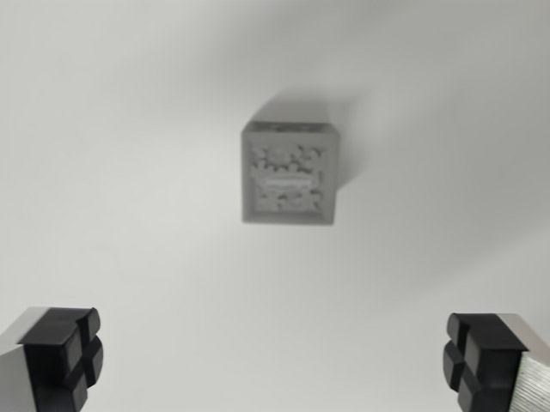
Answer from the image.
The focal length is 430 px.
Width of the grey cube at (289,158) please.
Approximately 5.3 centimetres
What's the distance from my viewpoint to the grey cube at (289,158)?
Approximately 24.6 centimetres
